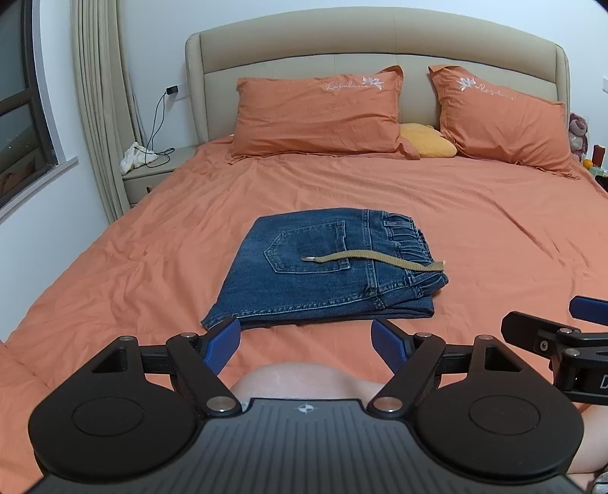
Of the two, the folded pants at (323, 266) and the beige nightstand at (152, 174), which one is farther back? The beige nightstand.
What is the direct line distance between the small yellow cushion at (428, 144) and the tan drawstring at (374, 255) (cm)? About 72.7 centimetres.
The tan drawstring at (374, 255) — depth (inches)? About 16.8 inches.
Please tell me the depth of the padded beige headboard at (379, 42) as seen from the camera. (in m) About 0.964 metres.
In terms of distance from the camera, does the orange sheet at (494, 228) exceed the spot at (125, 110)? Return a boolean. False
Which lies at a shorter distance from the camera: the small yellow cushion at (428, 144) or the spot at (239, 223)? The spot at (239, 223).
